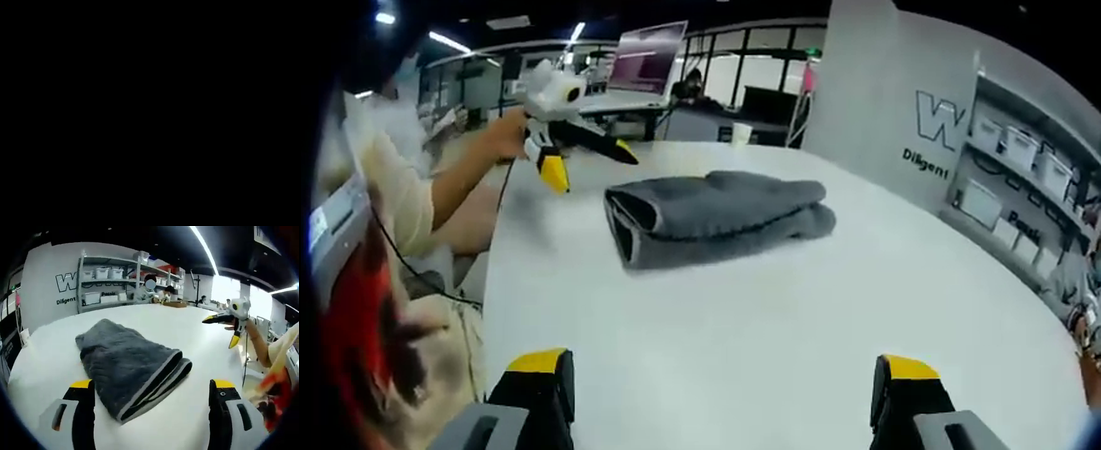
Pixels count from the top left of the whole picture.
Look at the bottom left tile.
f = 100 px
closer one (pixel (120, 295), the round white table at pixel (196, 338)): the round white table at pixel (196, 338)
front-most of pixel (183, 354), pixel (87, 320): pixel (183, 354)
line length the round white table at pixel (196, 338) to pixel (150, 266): 117.5 inches
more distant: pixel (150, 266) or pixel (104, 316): pixel (150, 266)
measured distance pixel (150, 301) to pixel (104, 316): 41.4 inches
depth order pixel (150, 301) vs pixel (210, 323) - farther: pixel (150, 301)
